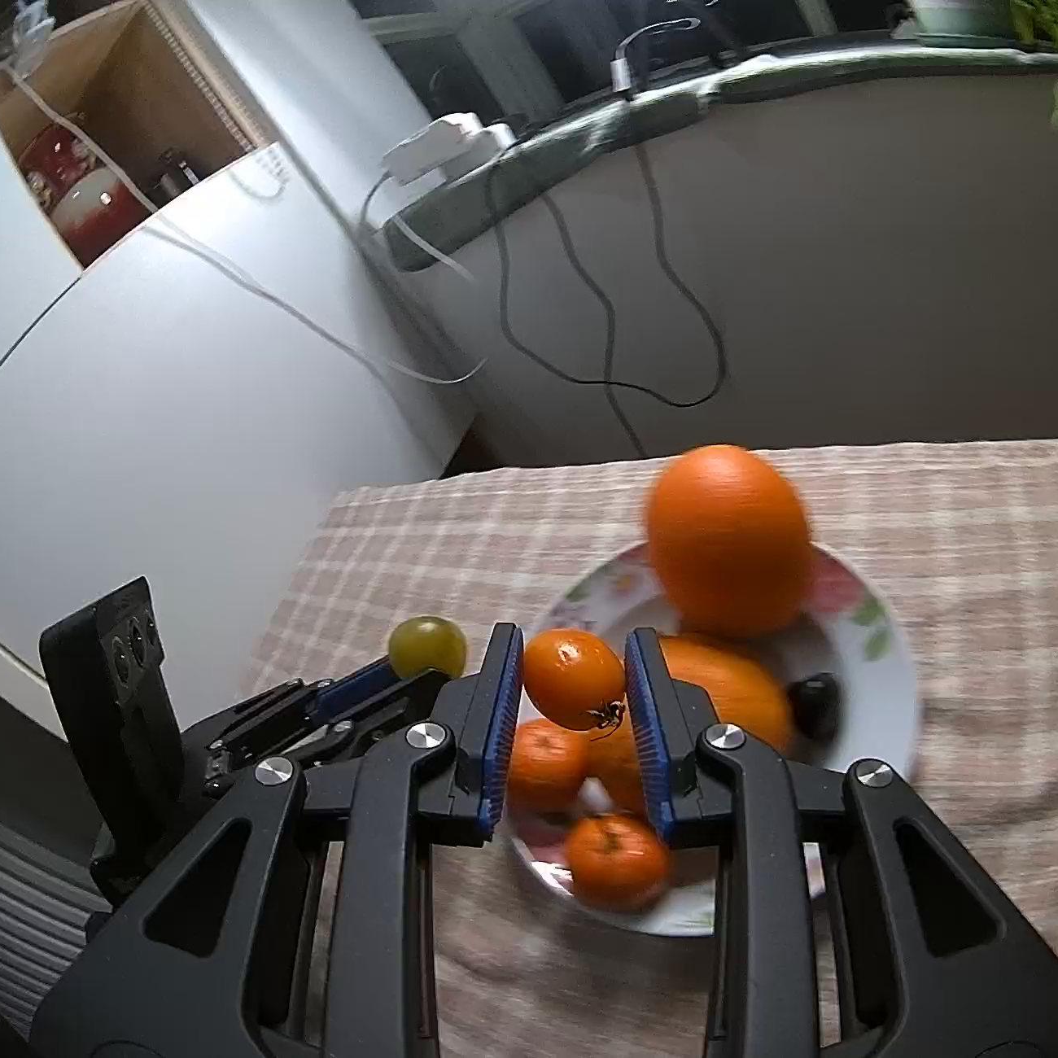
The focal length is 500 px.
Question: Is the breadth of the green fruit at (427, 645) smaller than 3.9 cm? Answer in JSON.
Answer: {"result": true}

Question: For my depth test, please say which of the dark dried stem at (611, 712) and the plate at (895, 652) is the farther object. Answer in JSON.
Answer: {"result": "plate"}

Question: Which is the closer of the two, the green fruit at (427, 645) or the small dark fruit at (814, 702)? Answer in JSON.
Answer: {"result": "small dark fruit"}

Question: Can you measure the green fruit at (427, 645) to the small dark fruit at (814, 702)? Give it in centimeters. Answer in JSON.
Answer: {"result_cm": 15.3}

